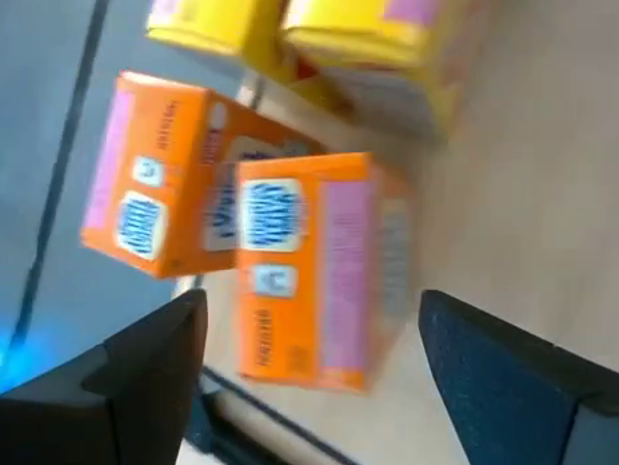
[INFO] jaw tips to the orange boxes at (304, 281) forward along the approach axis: 1.0 centimetres.
